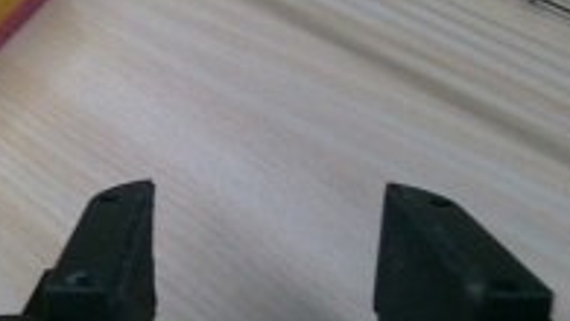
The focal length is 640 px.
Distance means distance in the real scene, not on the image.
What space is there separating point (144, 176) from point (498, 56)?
0.089 meters

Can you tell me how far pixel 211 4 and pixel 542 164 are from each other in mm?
90

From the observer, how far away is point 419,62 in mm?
160

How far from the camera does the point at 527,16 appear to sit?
167 millimetres

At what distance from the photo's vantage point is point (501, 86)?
156 millimetres

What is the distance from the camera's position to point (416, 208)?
8.8cm

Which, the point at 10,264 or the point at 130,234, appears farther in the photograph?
the point at 10,264

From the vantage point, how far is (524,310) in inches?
2.74

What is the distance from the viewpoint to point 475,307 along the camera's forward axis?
70 millimetres

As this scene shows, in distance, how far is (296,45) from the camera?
16.3 cm

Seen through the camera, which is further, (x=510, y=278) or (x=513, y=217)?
(x=513, y=217)

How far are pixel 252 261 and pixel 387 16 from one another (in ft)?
0.243

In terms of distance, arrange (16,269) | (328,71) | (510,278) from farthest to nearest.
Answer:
1. (328,71)
2. (16,269)
3. (510,278)

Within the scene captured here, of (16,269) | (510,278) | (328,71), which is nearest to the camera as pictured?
(510,278)

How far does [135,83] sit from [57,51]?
25 mm

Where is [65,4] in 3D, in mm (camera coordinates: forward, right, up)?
(171, -61, 43)

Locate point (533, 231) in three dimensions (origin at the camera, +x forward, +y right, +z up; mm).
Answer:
(138, 51, -15)

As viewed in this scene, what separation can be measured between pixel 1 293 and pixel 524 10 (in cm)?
14.2

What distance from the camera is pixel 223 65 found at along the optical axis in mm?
160

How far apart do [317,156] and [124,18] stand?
66 mm

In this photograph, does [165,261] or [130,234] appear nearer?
[130,234]

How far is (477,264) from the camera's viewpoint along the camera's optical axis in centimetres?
7.4

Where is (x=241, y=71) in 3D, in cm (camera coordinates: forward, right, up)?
(15.9, -1.1, 2.2)
